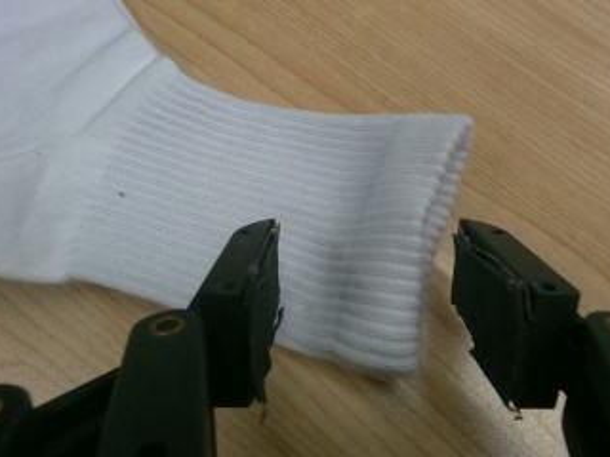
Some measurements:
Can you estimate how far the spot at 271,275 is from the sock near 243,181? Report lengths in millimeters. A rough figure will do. roughly 51 millimeters
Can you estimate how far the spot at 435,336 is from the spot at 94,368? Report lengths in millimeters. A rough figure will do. roughly 98 millimeters
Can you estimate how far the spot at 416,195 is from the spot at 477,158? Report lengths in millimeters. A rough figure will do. roughly 43 millimeters
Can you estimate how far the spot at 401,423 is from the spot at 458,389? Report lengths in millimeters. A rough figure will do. roughly 18 millimeters
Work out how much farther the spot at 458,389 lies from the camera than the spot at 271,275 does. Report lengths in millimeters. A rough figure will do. roughly 22 millimeters
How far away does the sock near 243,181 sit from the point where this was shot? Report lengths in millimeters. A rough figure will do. roughly 130 millimeters
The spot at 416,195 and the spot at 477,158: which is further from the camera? the spot at 477,158
